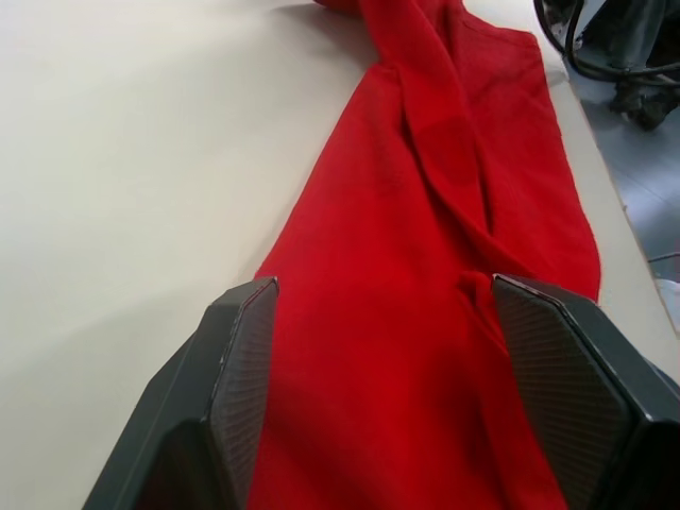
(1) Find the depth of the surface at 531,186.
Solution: 9.0 in.
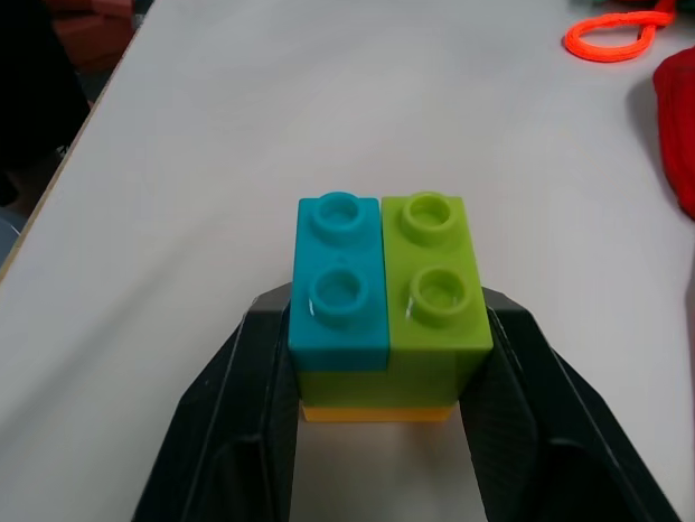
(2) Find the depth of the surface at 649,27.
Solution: 7.4 in.
